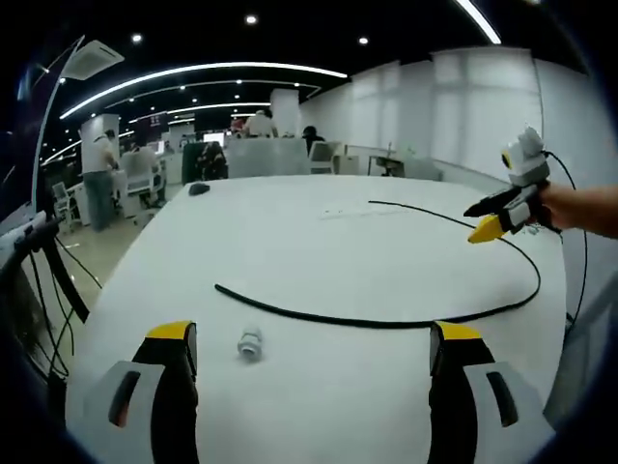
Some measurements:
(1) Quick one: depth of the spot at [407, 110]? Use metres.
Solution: approx. 2.78 m
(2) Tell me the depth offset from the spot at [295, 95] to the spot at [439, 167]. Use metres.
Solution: approx. -2.73 m
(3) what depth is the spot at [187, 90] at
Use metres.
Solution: approx. 3.98 m
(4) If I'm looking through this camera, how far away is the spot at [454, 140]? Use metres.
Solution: approx. 2.14 m
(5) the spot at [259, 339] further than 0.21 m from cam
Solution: no
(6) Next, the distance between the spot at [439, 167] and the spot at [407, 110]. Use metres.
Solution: approx. 1.20 m
